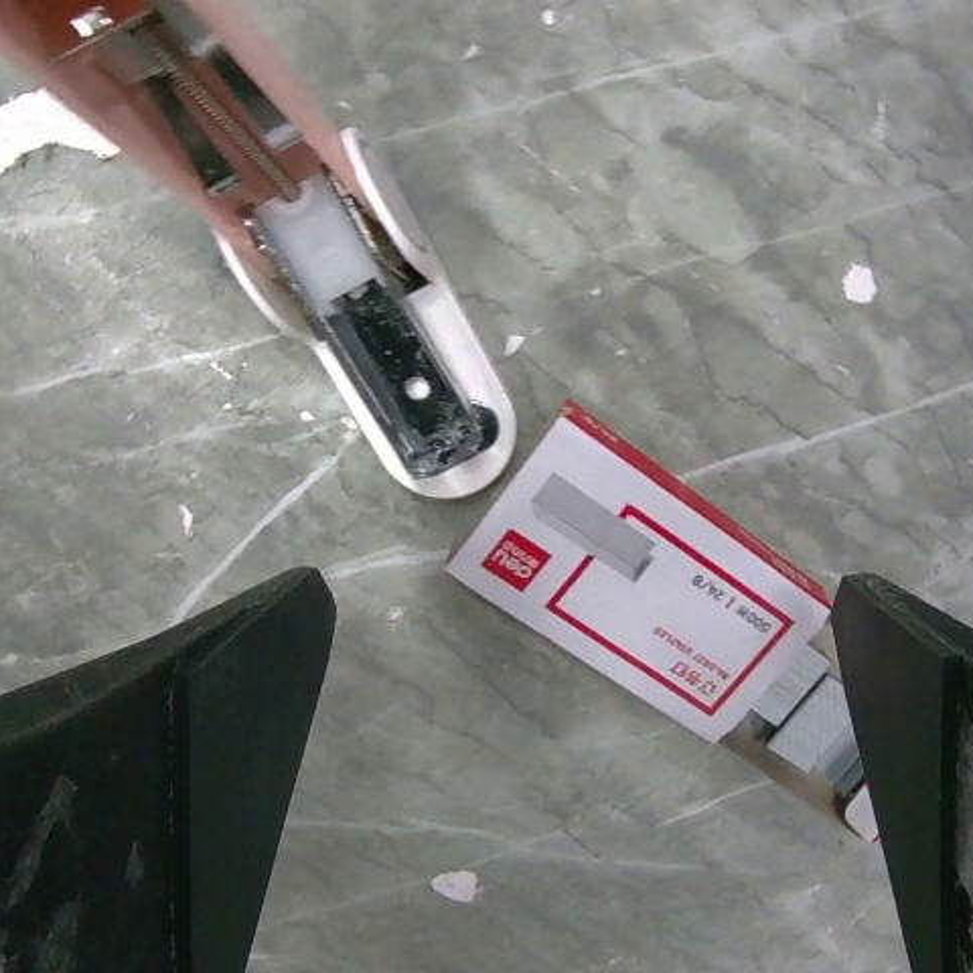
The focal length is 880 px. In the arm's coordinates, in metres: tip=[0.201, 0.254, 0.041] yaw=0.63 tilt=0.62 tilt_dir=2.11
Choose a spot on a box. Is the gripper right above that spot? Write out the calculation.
Box: pixel (607, 556)
Where the gripper would land: (577, 554)
Gap right in the picture ≈ 0.005 m
Gap up in the picture ≈ -0.001 m
Picture right, in the arm's axes = (cos(yaw), sin(yaw)) = (cos(0.63), sin(0.63)) = (0.808, 0.589)
Picture up, in the arm's axes = (-sin(yaw), cos(yaw)) = (-0.589, 0.808)
Move = gap right · picture right + gap up · picture up = 0.005 · (0.808, 0.589) + (-0.001) · (-0.589, 0.808) = (0.005, 0.002) m
New position = tip + move = (0.201, 0.254) + (0.005, 0.002) = (0.206, 0.256) m
Distance to move = √(0.005² + 0.002²) = 0.005 m
Lined up (within 0.02 m)? 0.005 < 0.02, so yes
